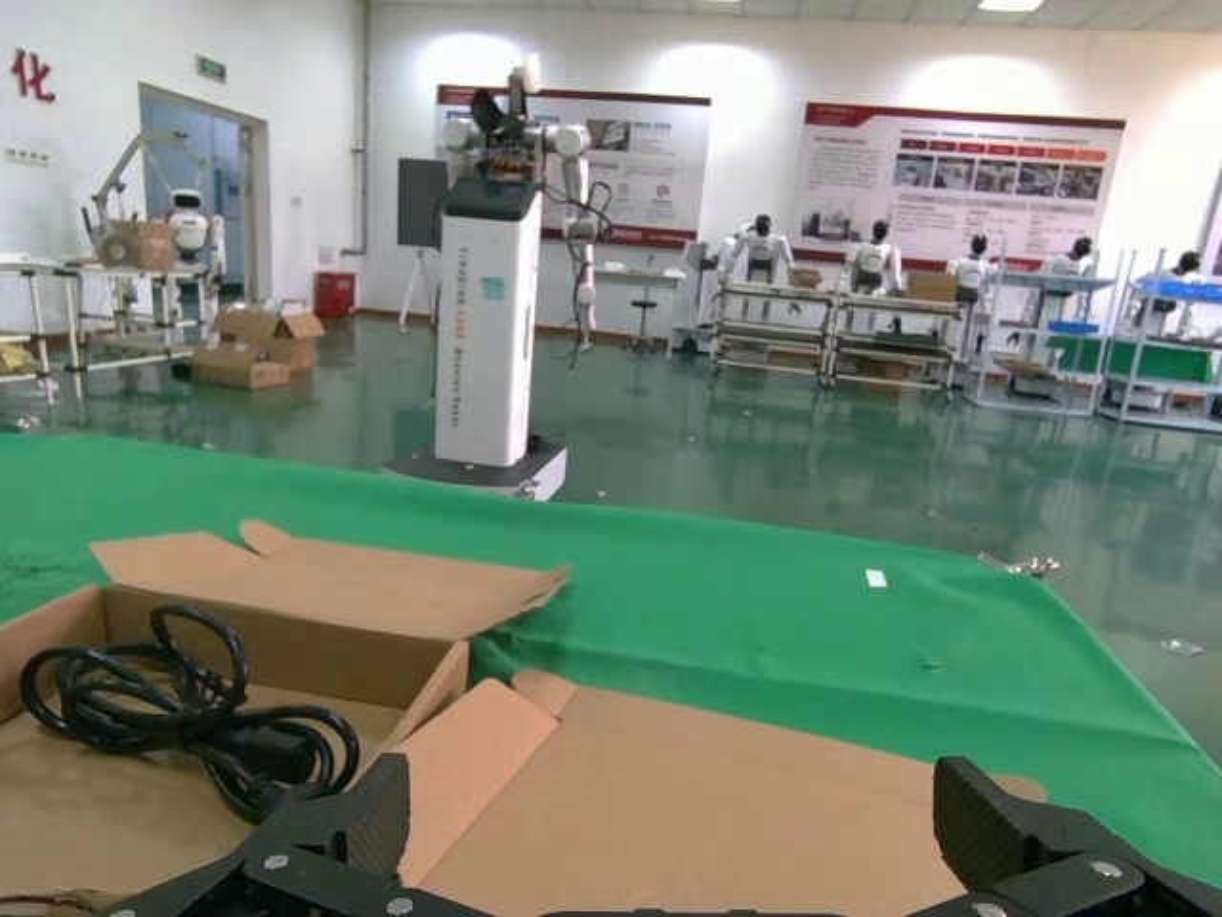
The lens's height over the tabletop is 285 mm.
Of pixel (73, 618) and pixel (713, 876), pixel (73, 618) is higher.
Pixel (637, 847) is 22 mm above the tabletop.
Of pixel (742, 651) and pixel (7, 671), pixel (742, 651) is lower.
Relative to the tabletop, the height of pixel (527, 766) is 19 mm.
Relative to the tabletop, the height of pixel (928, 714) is 0 mm.
